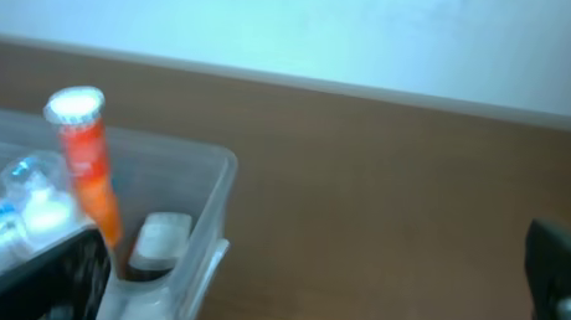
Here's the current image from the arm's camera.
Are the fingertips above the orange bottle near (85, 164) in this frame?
No
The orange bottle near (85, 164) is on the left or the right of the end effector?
Left
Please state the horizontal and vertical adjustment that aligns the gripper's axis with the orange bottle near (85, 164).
0.157m to the left and 0.090m down
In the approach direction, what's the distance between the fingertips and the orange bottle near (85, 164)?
0.172m
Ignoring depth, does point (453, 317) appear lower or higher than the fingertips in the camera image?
Lower
